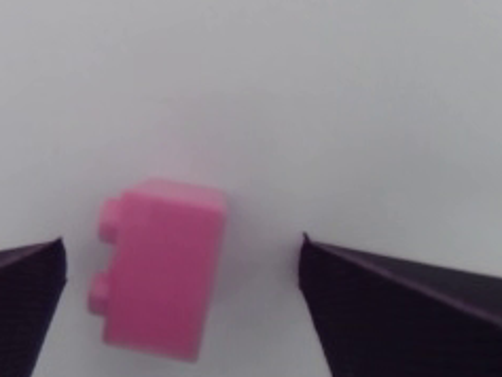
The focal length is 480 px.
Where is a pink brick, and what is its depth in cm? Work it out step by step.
Location: (162, 223)
Opposite edges: (114, 259), (212, 276)
Span in pixels = √((212 − 114)² + (276 − 259)²) = 99 px
Actual span ≈ 1.9 cm
Depth = focal length × actual span / span in pixels = 480 × 1.9 / 99 = 9.2 cm
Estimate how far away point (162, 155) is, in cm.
11.9
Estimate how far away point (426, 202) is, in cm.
11.2
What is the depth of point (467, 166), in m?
0.111
